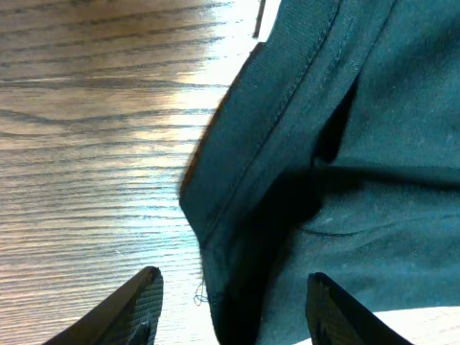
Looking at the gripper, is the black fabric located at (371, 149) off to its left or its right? right
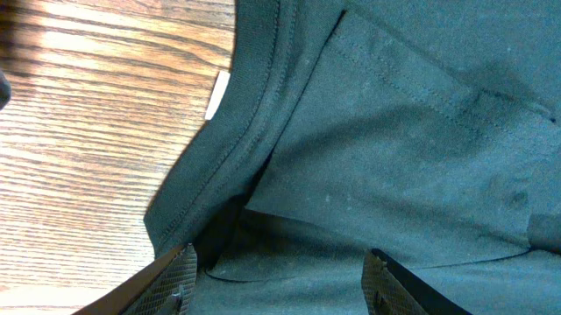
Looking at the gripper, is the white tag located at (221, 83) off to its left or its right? left
